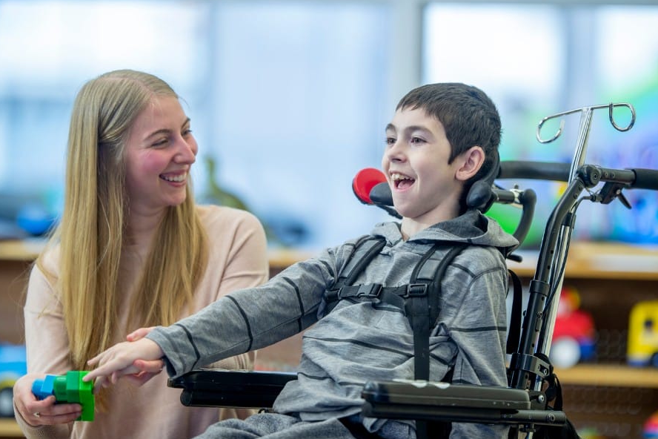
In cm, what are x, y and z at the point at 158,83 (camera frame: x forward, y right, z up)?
(333, -35, 28)

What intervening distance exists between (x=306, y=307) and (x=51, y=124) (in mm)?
3687

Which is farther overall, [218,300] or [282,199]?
[282,199]

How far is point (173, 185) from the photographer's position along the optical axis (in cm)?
327

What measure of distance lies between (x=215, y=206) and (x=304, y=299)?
0.83m

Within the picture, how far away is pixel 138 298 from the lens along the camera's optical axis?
130 inches

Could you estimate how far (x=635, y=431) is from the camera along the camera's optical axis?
6093 millimetres

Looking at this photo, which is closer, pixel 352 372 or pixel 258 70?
pixel 352 372

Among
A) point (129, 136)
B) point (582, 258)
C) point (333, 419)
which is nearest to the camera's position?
point (333, 419)

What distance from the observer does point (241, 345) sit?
278 cm

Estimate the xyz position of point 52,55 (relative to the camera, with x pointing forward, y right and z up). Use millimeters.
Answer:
(6372, -1072, 638)

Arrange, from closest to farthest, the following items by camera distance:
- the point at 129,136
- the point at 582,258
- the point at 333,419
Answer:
the point at 333,419 < the point at 129,136 < the point at 582,258

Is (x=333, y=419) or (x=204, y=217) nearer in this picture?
(x=333, y=419)

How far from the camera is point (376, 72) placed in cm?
636

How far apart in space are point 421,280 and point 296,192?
375 centimetres

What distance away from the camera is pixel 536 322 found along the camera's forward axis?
8.93 ft

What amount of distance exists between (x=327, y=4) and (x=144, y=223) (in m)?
3.08

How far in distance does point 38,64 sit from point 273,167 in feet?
3.27

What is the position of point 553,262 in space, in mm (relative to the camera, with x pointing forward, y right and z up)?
(2783, 382, -72)

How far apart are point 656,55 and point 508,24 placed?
58 centimetres

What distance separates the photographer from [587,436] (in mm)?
5894

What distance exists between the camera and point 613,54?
20.5 feet

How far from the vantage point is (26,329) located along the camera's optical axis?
10.9 feet
